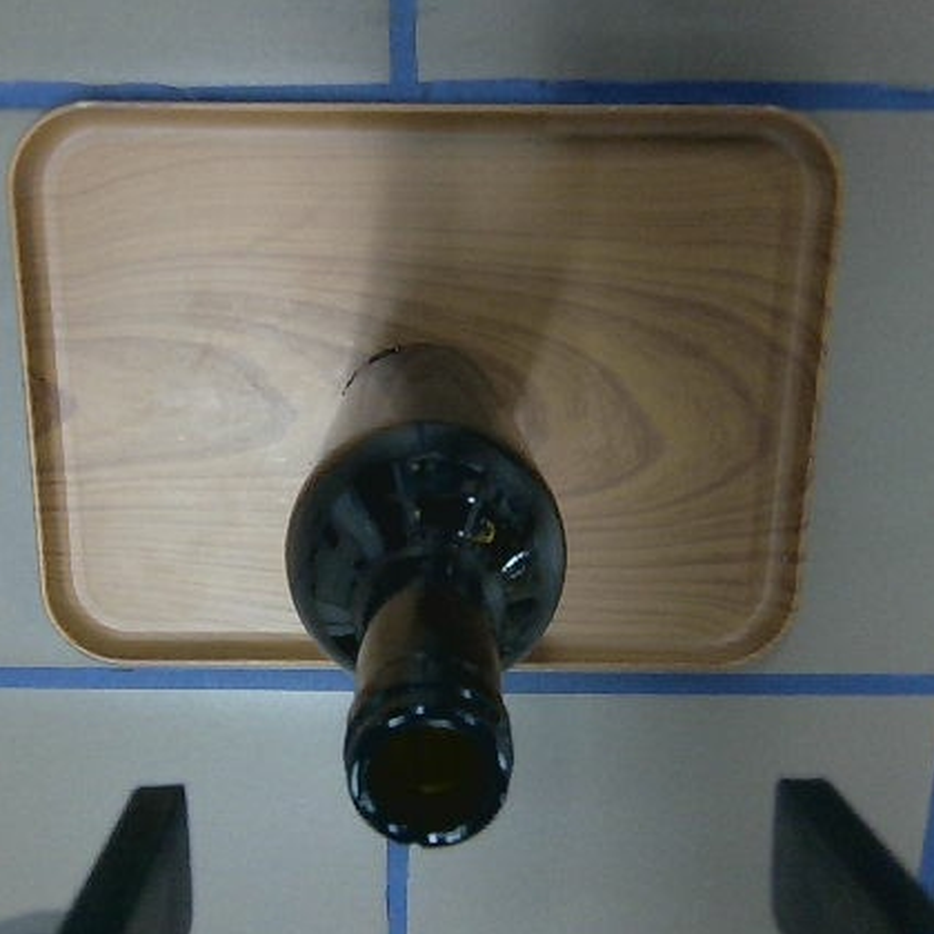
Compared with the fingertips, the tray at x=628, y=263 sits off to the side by 77 mm to the right.
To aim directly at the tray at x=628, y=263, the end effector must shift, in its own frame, up.
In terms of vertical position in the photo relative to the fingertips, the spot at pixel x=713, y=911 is further down.
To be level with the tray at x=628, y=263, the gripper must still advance 245 mm.
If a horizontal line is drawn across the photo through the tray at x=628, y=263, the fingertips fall below it.
